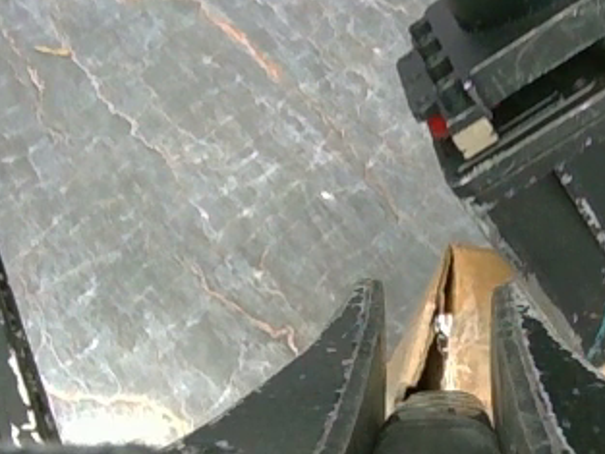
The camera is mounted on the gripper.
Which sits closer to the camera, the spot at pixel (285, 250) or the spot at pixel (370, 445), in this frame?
The spot at pixel (370, 445).
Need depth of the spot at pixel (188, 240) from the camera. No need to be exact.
44 cm.
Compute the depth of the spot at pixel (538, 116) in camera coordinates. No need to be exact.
19 cm.
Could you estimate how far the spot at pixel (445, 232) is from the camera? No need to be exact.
46 cm.
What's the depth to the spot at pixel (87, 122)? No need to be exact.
47 cm.
